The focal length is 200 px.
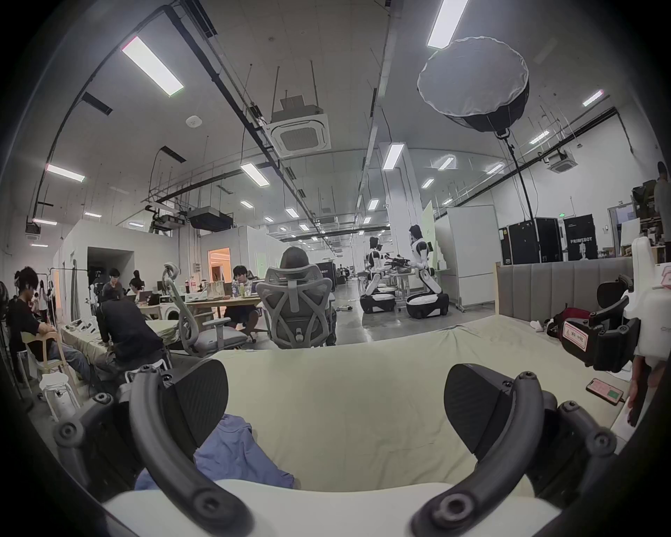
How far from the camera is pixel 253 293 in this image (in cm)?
223.3

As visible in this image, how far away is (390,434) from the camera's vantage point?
1.289ft

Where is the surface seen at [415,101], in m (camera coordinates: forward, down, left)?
(3.644, -4.302, -2.046)

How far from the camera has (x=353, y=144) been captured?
564.2cm

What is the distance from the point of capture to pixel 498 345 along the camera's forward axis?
69.7 centimetres

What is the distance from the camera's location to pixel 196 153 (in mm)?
4468

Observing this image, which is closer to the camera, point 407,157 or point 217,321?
point 217,321

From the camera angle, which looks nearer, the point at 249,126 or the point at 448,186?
the point at 249,126

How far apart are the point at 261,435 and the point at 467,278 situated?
3.476 meters

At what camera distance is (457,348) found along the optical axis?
813 millimetres

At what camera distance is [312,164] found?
21.170 feet

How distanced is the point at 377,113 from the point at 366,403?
15.727 ft

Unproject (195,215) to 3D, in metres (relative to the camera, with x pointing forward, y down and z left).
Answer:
(5.306, -1.732, 4.562)

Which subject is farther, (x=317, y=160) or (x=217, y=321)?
(x=317, y=160)

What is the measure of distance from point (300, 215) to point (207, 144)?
4698 mm

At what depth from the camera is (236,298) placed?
2.186 m

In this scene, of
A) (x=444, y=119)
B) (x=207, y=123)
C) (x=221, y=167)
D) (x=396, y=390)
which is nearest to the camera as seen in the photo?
(x=396, y=390)

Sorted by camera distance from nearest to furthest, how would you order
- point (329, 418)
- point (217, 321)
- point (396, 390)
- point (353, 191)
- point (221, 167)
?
1. point (329, 418)
2. point (396, 390)
3. point (217, 321)
4. point (221, 167)
5. point (353, 191)

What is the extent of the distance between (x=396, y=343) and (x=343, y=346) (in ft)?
1.007

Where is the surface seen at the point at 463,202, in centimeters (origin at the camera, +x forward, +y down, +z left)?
(699.8, -280.7, -540.0)

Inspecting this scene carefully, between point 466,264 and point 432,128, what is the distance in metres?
4.734

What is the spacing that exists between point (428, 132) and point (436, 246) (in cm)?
433.4

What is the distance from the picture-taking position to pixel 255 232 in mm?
7059
